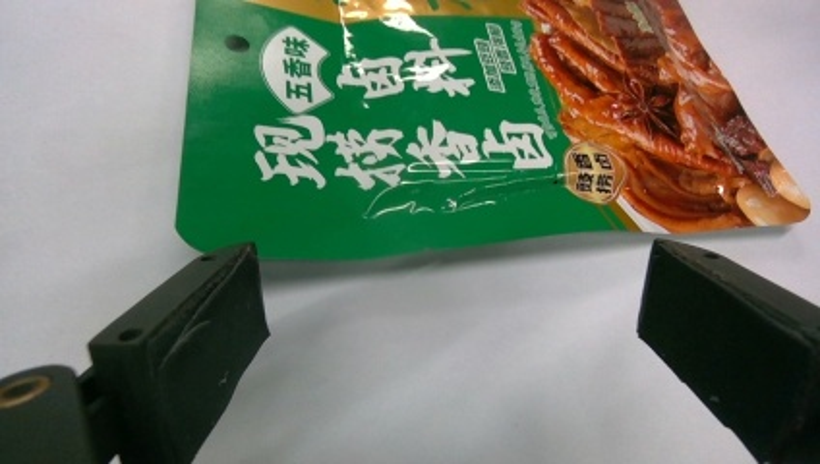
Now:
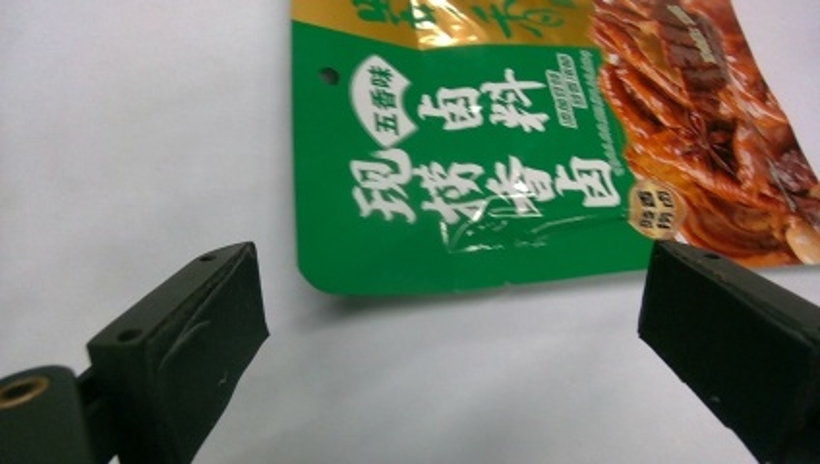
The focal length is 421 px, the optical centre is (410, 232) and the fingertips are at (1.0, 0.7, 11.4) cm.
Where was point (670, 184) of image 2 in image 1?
[608, 147]
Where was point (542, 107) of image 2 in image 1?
[468, 73]
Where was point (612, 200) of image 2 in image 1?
[543, 161]
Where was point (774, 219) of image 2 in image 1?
[721, 181]
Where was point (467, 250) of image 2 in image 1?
[383, 215]
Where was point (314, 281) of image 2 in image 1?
[189, 239]
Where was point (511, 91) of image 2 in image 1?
[436, 59]
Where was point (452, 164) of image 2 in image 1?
[371, 131]
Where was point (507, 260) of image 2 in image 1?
[429, 224]
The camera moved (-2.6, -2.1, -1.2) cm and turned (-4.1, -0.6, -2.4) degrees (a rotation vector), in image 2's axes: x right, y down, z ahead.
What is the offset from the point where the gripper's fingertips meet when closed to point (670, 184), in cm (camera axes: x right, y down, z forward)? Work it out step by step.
In image 1: (608, 147)
Lens distortion: small
Corrected for the turn = (608, 147) rotated by (4.1, 0.6, 2.4) degrees = (621, 123)
Parallax in y = 123 - 184 = -61 px
Pixels from centre = 123 - 232 = -109 px
Depth = (focal length * move down - pixels from centre * move ahead) / parallax = (421 * (-2.1) - (-109) * (-1.2)) / (-61) = (-884.1 - 130.8) / (-61) = -1014.9 / (-61) = 16.6 cm
Right of the camera = (x - centre x) * depth / focal length = (670 - 410) * 16.6 / 421 = 10.3 cm
Down from the camera = (y - centre y) * depth / focal length = (184 - 232) * 16.6 / 421 = -1.9 cm
From the fingertips = (right, down, depth) - fingertips = (10.3, -1.9, 16.6) - (1.0, 0.7, 11.4) = (9.3, -2.6, 5.2) cm
Between the fingers? no
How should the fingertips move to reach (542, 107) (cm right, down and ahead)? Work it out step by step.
In image 1: (468, 73)
Lens distortion: small
Corrected for the turn = (468, 73) rotated by (4.1, 0.6, 2.4) degrees = (482, 40)
Parallax in y = 40 - 107 = -67 px
Pixels from centre = 40 - 232 = -192 px
Depth = (focal length * move down - pixels from centre * move ahead) / parallax = (421 * (-2.1) - (-192) * (-1.2)) / (-67) = (-884.1 - 230.4) / (-67) = -1114.5 / (-67) = 16.6 cm
Right of the camera = (x - centre x) * depth / focal length = (542 - 410) * 16.6 / 421 = 5.2 cm
Down from the camera = (y - centre y) * depth / focal length = (107 - 232) * 16.6 / 421 = -4.9 cm
From the fingertips = (right, down, depth) - fingertips = (5.2, -4.9, 16.6) - (1.0, 0.7, 11.4) = (4.2, -5.6, 5.2) cm
Between the fingers? no
